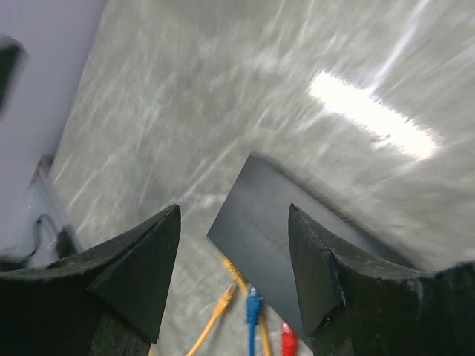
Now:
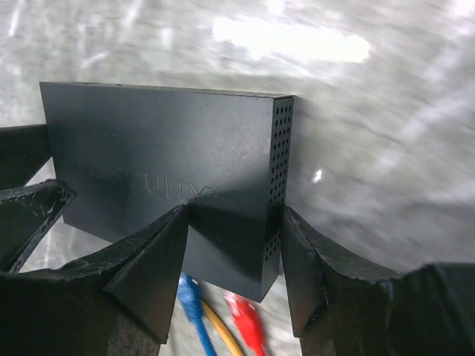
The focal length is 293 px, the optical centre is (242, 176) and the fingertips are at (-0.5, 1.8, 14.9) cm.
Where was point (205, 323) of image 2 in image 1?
[256, 329]
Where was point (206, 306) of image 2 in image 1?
[261, 319]
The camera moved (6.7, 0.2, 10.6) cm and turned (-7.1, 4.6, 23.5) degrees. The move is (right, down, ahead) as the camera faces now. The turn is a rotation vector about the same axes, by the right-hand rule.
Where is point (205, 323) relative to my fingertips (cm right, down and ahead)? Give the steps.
Match in image 1: (256, 329)
Lens distortion: small
Without the rotation = (256, 329) rotated by (7.1, -4.6, -23.5) degrees = (282, 273)
Disparity in x = 282 - 205 = 77 px
Pixels from centre = 282 - 242 = 40 px
Depth = (focal length * move right - pixels from centre * move ahead) / disparity = (293 * 6.7 - 40 * 10.6) / 77 = (1963.1 - 424) / 77 = 1539.1 / 77 = 20.0 cm
Right of the camera: about -2.5 cm
Down from the camera: about 10.2 cm
From the fingertips = (right, down, depth) - fingertips = (-2.5, 10.2, 20.0) - (-0.5, 1.8, 14.9) = (-2.0, 8.4, 5.1) cm
Is that point where the fingertips would close? no
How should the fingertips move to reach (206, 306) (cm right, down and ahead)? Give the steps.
Match in image 1: (261, 319)
Lens distortion: small
Without the rotation = (261, 319) rotated by (7.1, -4.6, -23.5) degrees = (283, 263)
Disparity in x = 283 - 206 = 77 px
Pixels from centre = 283 - 242 = 41 px
Depth = (focal length * move right - pixels from centre * move ahead) / disparity = (293 * 6.7 - 41 * 10.6) / 77 = (1963.1 - 434.6) / 77 = 1528.5 / 77 = 19.9 cm
Right of the camera = (x - centre x) * depth / focal length = (206 - 242) * 19.9 / 293 = -2.4 cm
Down from the camera = (y - centre y) * depth / focal length = (306 - 176) * 19.9 / 293 = 8.8 cm
From the fingertips = (right, down, depth) - fingertips = (-2.4, 8.8, 19.9) - (-0.5, 1.8, 14.9) = (-1.9, 7.0, 5.0) cm
Is that point where the fingertips would close? no
